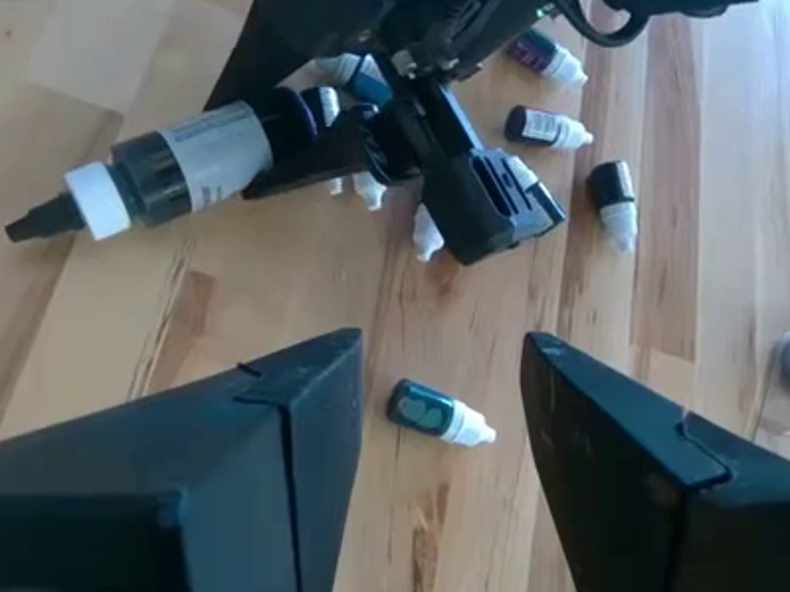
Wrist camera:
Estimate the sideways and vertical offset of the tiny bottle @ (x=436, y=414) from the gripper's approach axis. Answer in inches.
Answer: The gripper should go 0.4 in to the right and 4.2 in down.
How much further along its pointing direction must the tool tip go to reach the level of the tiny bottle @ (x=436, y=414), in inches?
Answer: Close to 5.3 in.
